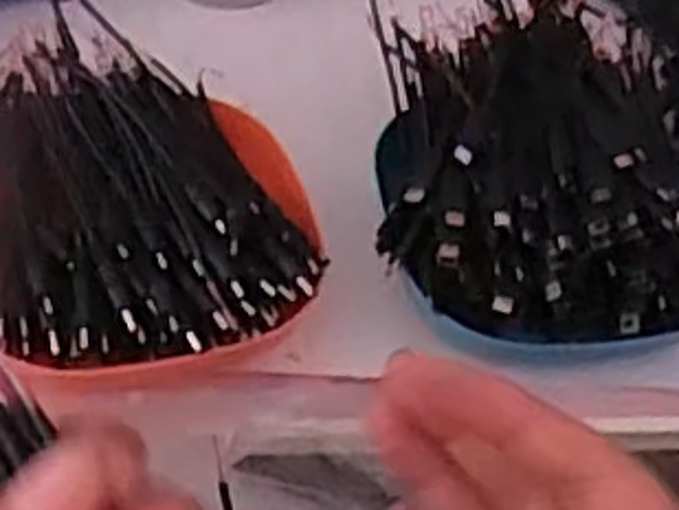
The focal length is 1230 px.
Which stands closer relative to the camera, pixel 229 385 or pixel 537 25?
pixel 229 385

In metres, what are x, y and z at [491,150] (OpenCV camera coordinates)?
(0.056, -0.039, 0.458)

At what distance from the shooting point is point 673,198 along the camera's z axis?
0.450 meters

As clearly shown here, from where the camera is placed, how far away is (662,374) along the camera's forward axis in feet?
1.632

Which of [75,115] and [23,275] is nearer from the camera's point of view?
[23,275]

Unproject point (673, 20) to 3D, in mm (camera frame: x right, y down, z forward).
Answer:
(159, -111, 586)

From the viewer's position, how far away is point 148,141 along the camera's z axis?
477 millimetres

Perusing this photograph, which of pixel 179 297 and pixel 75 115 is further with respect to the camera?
pixel 75 115

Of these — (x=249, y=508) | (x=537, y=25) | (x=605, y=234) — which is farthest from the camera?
(x=537, y=25)

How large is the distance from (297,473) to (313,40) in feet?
0.860

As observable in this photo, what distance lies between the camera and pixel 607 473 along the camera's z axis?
0.289 metres

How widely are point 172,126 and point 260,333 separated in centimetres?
9.5

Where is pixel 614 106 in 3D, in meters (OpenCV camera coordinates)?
(0.111, -0.060, 0.497)

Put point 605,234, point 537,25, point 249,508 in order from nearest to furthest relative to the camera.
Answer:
point 249,508 < point 605,234 < point 537,25

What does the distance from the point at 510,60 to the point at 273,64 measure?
0.472 feet

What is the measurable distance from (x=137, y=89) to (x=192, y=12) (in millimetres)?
134

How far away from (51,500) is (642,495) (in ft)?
0.457

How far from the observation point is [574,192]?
44.1 centimetres

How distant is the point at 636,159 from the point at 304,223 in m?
0.128

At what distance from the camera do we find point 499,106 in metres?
0.474

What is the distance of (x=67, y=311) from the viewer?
0.423 meters

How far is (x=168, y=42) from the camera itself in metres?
0.598

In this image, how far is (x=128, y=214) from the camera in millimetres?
452
